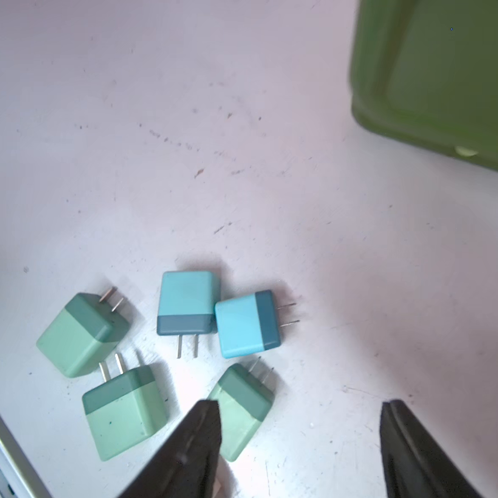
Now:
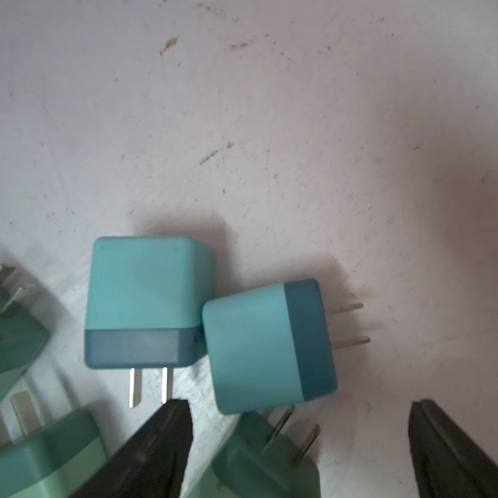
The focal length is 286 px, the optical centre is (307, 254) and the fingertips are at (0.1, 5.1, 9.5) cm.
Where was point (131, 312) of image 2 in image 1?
[180, 307]
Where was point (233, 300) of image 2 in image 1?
[230, 302]
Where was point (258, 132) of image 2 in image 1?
[245, 217]
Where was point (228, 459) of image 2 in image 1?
[226, 379]
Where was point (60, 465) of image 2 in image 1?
[141, 384]
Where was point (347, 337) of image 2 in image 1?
[287, 319]
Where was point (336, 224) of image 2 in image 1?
[286, 264]
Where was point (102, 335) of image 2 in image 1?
[165, 318]
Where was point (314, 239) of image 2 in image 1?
[274, 271]
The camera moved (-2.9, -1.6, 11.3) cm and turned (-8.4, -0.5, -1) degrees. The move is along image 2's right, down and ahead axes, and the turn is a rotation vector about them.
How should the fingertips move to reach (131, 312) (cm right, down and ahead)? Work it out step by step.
Match in image 1: (180, 307)
Lens distortion: small
Corrected for the turn = (180, 307) rotated by (8.4, 0.5, 1) degrees = (184, 262)
Disparity in x = 184 - 131 = 53 px
Pixels from centre = 184 - 307 = -123 px
Depth = (focal length · move right - pixels from centre · move ahead) / disparity = (286 · (-2.9) - (-123) · 11.3) / 53 = (-829.4 - (-1389.9)) / 53 = 560.5 / 53 = 10.6 cm
Right of the camera ≈ -6.5 cm
Down from the camera ≈ 2.0 cm
From the fingertips = (right, down, depth) - fingertips = (-6.5, 2.0, 10.6) - (0.1, 5.1, 9.5) = (-6.6, -3.1, 1.1) cm
Would closing now pinch that exact spot? no
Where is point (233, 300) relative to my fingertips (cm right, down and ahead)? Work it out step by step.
Match in image 1: (230, 302)
Lens distortion: small, but non-square pixels can throw off triangulation
Estimated depth ≈ 10.4 cm
Right of the camera ≈ -2.7 cm
Down from the camera ≈ 1.5 cm
From the fingertips = (right, down, depth) - fingertips = (-2.7, 1.5, 10.4) - (0.1, 5.1, 9.5) = (-2.8, -3.6, 0.9) cm
Would closing now pinch that exact spot? no
